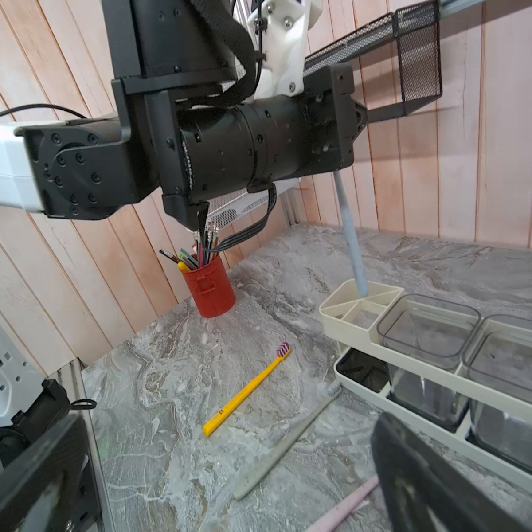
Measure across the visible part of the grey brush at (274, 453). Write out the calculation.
Real span ≈ 18.3 cm
Endpoints: (234, 496), (340, 385)
Span in the image = √((340 − 234)² + (496 − 385)²) = 153 px
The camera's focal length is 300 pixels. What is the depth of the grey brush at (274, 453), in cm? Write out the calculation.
Distance from the camera = focal length × real span / span in the image = 300 × 18.3 / 153 = 35.9 cm
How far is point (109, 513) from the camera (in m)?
0.38
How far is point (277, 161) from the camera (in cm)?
21.1
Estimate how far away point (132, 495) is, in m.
0.39
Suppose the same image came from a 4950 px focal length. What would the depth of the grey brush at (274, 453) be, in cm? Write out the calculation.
Distance from the camera = focal length × real span / span in the image = 4950 × 18.3 / 153 = 592.1 cm
